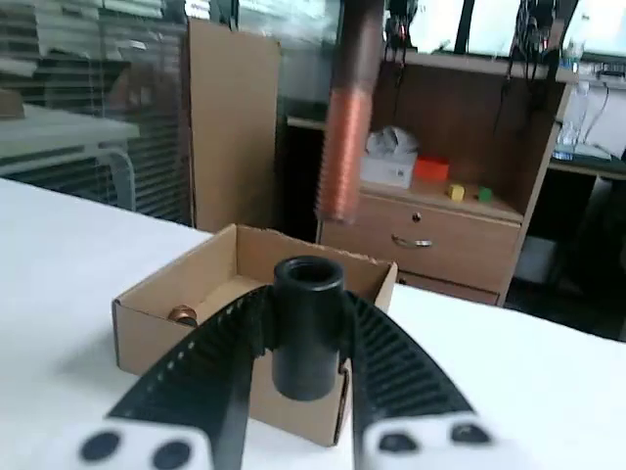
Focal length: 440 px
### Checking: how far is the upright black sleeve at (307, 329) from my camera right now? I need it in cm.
Approx. 12.2 cm

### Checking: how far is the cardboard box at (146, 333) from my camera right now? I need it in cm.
Approx. 26.8 cm

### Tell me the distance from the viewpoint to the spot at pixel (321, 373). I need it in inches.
Approx. 5.1 in

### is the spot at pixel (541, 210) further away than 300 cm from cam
No

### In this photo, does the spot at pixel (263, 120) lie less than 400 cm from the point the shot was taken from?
Yes

